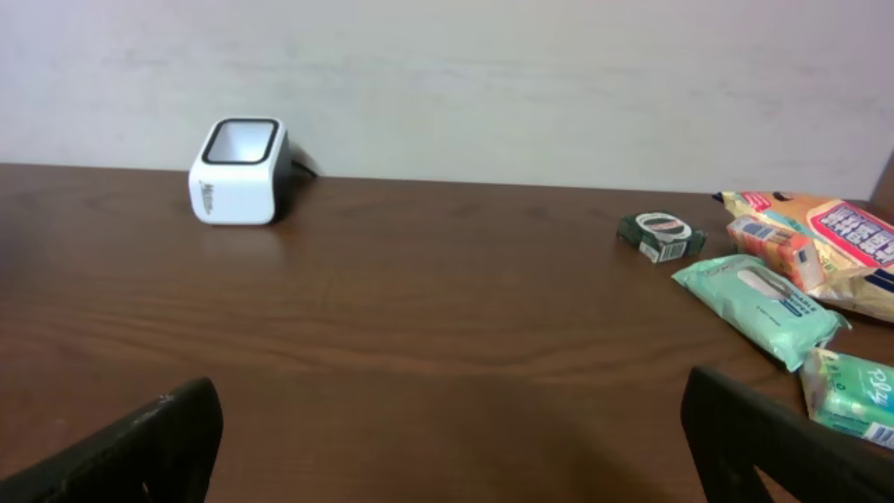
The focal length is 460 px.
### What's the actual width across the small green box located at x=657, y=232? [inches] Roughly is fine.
My estimate is 3 in.

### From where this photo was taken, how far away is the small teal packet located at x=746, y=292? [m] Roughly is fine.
The camera is 0.37 m from the small teal packet located at x=746, y=292.

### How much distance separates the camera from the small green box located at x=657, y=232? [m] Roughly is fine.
0.46 m or so.

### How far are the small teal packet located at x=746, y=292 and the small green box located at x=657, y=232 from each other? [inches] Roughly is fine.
Straight line: 4 in.

